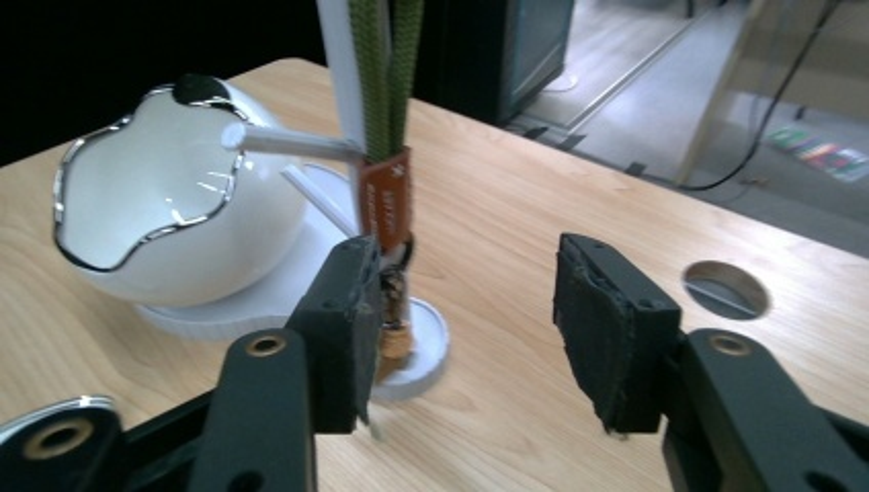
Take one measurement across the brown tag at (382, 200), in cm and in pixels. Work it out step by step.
Actual span ≈ 1.7 cm
Edges: (359, 201), (410, 199)
Span in the image = sqrt((410 - 359)^2 + (201 - 199)^2) = 51 px
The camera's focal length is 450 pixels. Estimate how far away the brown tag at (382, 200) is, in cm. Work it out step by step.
Depth = focal length * actual span / span in the image = 450 * 1.7 / 51 = 15.0 cm
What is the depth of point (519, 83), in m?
1.72
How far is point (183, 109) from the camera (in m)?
0.27
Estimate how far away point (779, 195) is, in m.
1.36
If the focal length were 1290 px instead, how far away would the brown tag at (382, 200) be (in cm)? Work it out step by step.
Depth = focal length * actual span / span in the image = 1290 * 1.7 / 51 = 43.0 cm
